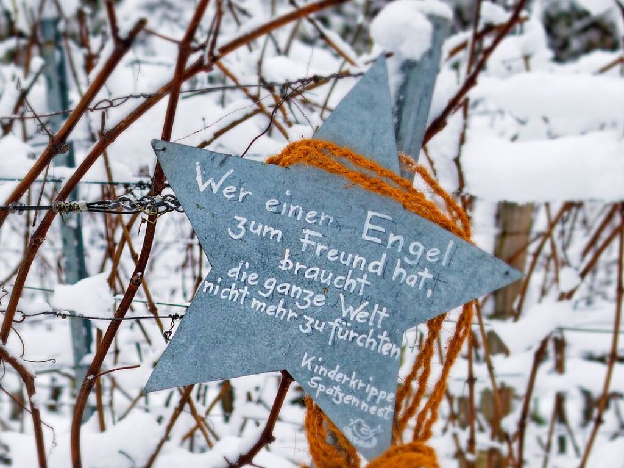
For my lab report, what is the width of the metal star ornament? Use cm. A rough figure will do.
30 cm
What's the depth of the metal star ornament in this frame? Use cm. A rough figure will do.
68 cm
